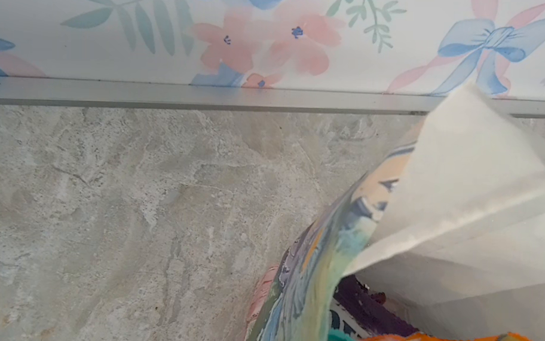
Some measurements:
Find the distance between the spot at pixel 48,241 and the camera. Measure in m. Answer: Roughly 0.327 metres.
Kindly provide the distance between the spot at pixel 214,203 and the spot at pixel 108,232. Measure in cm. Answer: approx 9.0 centimetres
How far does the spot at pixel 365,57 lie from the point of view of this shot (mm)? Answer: 457 millimetres or so.
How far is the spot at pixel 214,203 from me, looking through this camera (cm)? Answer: Estimated at 37.3 centimetres.
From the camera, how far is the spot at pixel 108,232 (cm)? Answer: Roughly 34.1 centimetres from the viewpoint.
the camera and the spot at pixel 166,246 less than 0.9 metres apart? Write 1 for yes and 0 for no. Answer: 1
